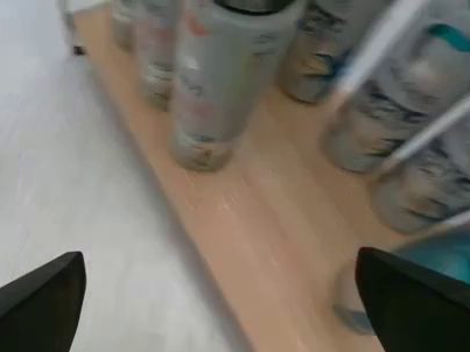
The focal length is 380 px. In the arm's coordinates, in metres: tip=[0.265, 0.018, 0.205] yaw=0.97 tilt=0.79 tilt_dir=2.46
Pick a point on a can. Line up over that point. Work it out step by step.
Can: pixel (469, 36)
Where the gripper would land: (177, 339)
Offset right in the picture ~ 0.133 m
Offset up in the picture ~ 0.125 m
Picture right, in the arm's axes = (cos(yaw), sin(yaw)) = (cos(0.97), sin(0.97)) = (0.565, 0.825)
Picture up, in the arm's axes = (-sin(yaw), cos(yaw)) = (-0.825, 0.565)
Move = offset right * picture right + offset up * picture up = 0.133 * (0.565, 0.825) + 0.125 * (-0.825, 0.565) = (-0.028, 0.180) m
New position = tip + move = (0.265, 0.018) + (-0.028, 0.180) = (0.237, 0.198) m
Length of the move = sqrt((-0.028)**2 + 0.180**2) = 0.182 m
Lined up to begin with (within 0.02 m)? 0.182 >= 0.02, so no
